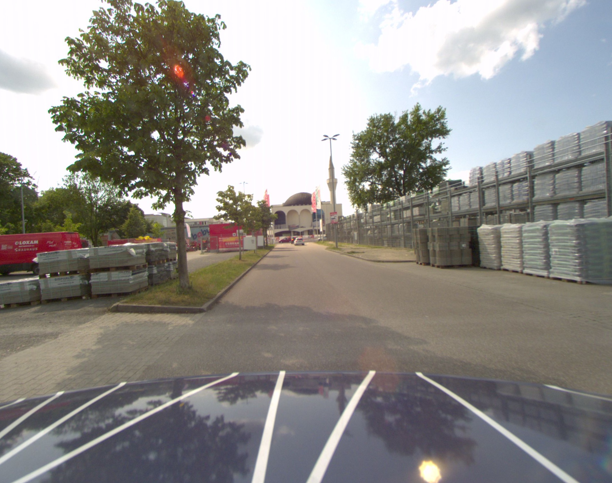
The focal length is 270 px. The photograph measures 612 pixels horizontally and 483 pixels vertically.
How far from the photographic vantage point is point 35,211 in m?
46.9

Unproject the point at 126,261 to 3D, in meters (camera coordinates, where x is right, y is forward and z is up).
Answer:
(-4.81, 6.66, -0.54)

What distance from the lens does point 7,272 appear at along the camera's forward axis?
1429 centimetres

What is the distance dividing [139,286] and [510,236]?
11783 millimetres

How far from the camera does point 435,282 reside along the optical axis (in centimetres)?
913

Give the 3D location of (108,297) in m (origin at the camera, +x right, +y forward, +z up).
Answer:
(-5.17, 6.49, -1.47)

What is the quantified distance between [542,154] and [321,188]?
142 feet

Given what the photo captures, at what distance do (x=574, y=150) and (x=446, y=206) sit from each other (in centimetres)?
784

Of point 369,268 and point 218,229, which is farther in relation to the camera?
point 218,229

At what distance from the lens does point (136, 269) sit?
313 inches

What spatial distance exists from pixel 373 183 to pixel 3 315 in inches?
1962

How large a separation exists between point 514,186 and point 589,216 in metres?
3.51

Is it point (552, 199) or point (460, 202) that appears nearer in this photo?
point (552, 199)

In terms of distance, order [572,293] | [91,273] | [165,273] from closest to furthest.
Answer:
[91,273]
[572,293]
[165,273]

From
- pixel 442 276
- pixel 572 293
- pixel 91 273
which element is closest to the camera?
pixel 91 273

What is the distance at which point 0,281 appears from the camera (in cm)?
1344

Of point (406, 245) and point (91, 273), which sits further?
point (406, 245)

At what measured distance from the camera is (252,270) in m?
13.6

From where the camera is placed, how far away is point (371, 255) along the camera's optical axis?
64.7ft

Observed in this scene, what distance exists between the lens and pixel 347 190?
5086cm

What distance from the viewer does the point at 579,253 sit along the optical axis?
7.32 meters

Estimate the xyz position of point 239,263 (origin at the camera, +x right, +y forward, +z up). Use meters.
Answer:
(-4.02, 15.44, -1.30)

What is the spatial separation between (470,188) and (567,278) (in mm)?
9322
